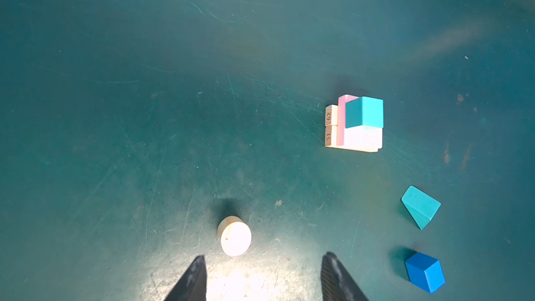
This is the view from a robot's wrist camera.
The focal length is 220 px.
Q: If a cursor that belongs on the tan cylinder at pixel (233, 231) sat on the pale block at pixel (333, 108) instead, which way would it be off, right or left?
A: right
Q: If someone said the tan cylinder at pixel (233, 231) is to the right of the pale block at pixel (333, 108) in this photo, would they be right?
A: no
